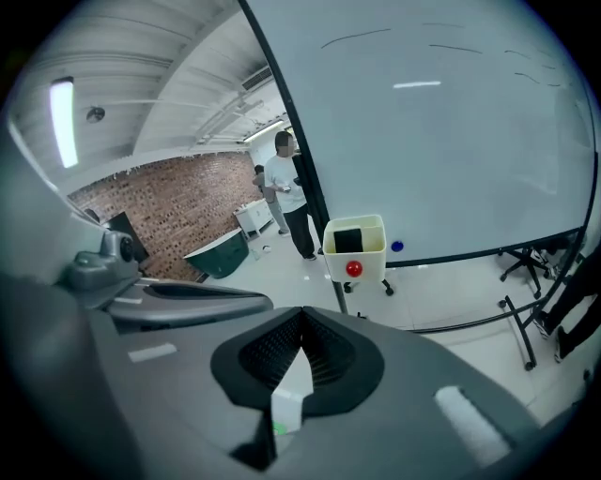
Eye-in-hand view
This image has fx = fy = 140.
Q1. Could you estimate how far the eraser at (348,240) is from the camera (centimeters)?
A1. 28.7 cm

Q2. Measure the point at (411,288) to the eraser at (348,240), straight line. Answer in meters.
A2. 1.187 m

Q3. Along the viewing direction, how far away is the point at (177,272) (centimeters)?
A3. 204.7 cm

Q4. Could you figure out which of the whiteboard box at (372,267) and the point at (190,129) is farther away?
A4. the point at (190,129)

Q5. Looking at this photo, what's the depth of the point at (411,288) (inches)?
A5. 39.4 in

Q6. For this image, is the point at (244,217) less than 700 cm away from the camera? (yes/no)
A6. yes

